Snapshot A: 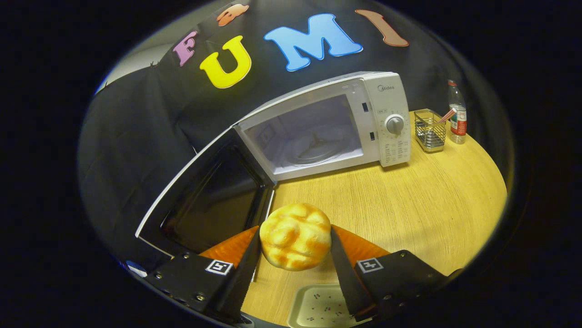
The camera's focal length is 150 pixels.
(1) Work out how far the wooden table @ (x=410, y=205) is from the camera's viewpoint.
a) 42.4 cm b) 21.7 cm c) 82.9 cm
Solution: b)
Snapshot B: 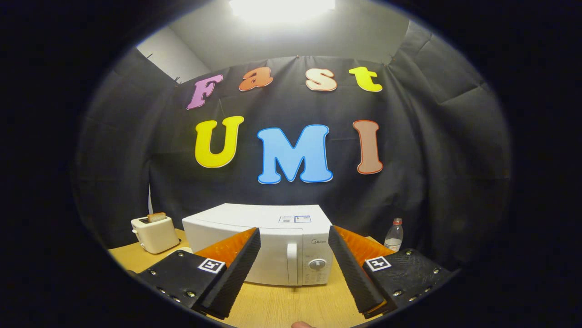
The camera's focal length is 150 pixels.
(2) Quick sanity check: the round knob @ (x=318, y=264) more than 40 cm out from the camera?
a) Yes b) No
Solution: b)
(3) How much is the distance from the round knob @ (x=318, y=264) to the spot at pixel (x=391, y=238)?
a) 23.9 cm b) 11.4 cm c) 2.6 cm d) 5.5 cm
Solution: a)
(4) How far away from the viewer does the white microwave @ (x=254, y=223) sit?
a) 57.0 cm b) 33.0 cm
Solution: b)
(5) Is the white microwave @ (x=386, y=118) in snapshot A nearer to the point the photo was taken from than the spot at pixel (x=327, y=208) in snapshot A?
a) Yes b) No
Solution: a)
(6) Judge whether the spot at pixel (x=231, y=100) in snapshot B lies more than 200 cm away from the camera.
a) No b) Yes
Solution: a)
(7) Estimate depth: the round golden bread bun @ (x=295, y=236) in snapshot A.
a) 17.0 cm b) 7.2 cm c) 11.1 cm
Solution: c)
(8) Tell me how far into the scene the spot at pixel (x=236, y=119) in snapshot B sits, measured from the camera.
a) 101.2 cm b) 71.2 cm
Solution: b)
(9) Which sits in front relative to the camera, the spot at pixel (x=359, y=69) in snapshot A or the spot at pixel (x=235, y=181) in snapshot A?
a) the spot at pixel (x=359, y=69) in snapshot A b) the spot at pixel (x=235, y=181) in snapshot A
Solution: b)
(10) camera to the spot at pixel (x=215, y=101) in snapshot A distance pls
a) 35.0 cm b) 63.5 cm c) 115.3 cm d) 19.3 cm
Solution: b)
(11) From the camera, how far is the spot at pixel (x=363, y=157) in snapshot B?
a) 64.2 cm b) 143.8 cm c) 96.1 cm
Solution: a)
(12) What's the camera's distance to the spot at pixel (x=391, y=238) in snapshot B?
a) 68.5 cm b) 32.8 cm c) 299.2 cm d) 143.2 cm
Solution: b)
